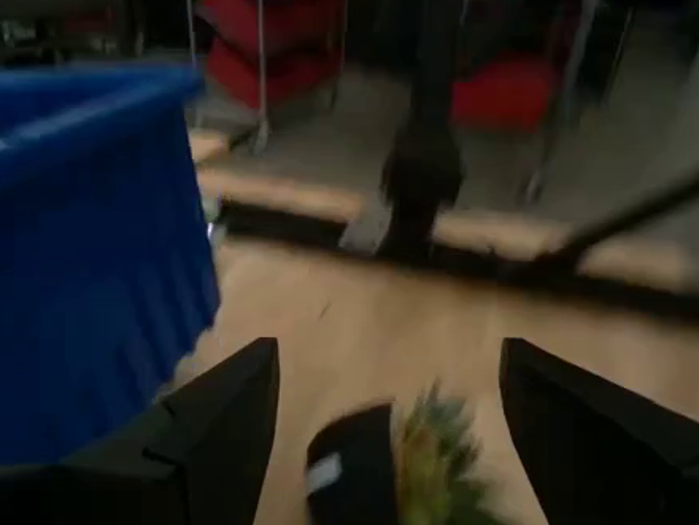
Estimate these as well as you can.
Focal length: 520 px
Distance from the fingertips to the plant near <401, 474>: 8 in.
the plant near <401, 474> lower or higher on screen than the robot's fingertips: Lower.
